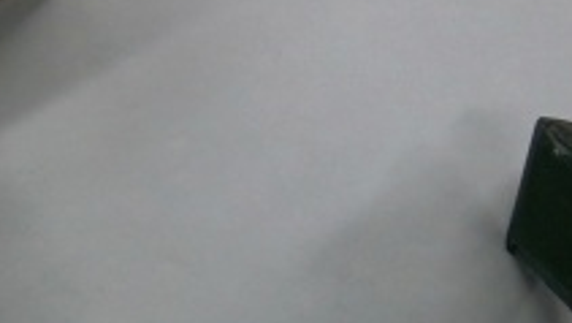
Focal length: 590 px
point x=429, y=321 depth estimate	9.6 cm
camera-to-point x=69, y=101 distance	9.8 cm
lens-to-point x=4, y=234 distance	8.7 cm
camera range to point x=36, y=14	10.4 cm
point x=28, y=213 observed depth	8.9 cm
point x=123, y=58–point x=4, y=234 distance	3.8 cm
